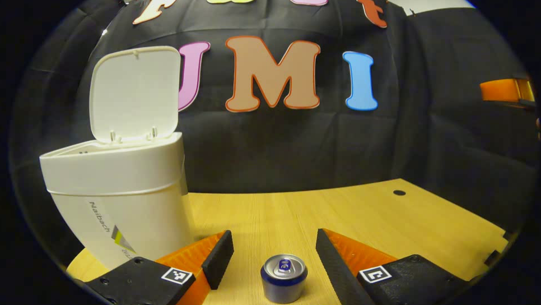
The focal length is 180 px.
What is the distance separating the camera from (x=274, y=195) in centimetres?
62.4

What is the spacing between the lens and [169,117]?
0.28m

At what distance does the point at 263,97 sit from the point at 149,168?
48.6 cm

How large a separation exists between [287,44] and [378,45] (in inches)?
15.80

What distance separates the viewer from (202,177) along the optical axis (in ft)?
2.06

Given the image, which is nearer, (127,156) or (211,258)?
(211,258)

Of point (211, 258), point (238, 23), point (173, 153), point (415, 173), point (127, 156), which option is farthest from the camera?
point (415, 173)

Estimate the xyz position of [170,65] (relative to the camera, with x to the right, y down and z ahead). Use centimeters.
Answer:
(-18.1, -17.6, 24.5)

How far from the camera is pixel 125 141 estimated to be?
9.69 inches

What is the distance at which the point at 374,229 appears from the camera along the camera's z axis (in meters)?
0.38

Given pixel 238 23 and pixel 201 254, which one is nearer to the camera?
pixel 201 254

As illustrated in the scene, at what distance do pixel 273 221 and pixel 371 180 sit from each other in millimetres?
482

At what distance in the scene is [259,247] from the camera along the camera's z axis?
346 mm

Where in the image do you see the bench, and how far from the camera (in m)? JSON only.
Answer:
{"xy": [364, 220], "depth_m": 0.427}

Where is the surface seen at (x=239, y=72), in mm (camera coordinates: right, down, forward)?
(-100, -291, 513)

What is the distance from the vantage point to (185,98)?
0.53 metres

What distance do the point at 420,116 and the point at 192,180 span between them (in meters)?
1.02

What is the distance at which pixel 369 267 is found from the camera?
0.07 meters
